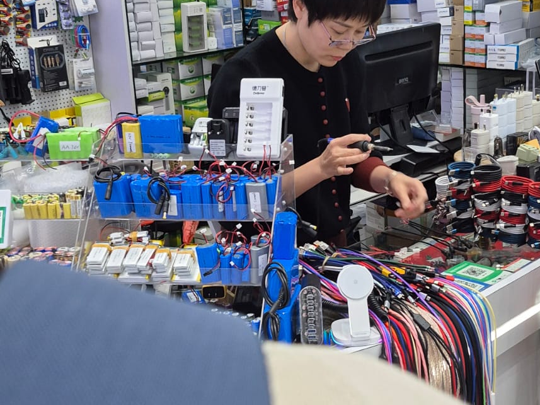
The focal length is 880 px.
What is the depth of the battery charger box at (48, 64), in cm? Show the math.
Edge pixels: (44, 36), (51, 91)
Actual size ≈ 29.0 cm
Apparent size = √((51 − 44)² + (91 − 36)²) = 55 px
Distance from the camera = focal length × actual size ÷ apparent size = 880 × 29.0 ÷ 55 = 464.0 cm
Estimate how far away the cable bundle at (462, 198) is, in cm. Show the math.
Edge pixels: (460, 162), (461, 234)
Actual size ≈ 20.5 cm
Apparent size = √((461 − 460)² + (234 − 162)²) = 72 px
Distance from the camera = focal length × actual size ÷ apparent size = 880 × 20.5 ÷ 72 = 250.6 cm
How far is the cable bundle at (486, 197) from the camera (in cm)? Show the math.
Edge pixels: (487, 154), (484, 238)
Actual size ≈ 23.5 cm
Apparent size = √((487 − 484)² + (238 − 154)²) = 84 px
Distance from the camera = focal length × actual size ÷ apparent size = 880 × 23.5 ÷ 84 = 246.2 cm
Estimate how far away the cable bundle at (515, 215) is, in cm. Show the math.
Edge pixels: (515, 175), (511, 245)
Actual size ≈ 19.7 cm
Apparent size = √((515 − 511)² + (245 − 175)²) = 70 px
Distance from the camera = focal length × actual size ÷ apparent size = 880 × 19.7 ÷ 70 = 247.7 cm
